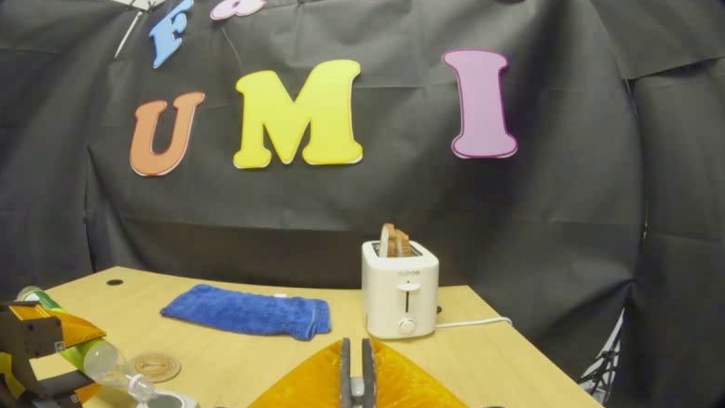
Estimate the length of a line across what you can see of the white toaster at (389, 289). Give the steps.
Physical size ≈ 12.8 cm
Edges: (362, 289), (437, 289)
Size in pixels = 437 − 362 = 75 px
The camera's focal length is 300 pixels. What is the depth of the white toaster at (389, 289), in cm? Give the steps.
Distance = focal length × physical size / size in pixels = 300 × 12.8 / 75 = 51.2 cm
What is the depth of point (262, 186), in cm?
77.0
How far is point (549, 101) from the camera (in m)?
0.536
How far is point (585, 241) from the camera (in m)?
0.561
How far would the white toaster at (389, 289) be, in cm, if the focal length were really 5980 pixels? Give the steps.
Distance = focal length × physical size / size in pixels = 5980 × 12.8 / 75 = 1020.6 cm
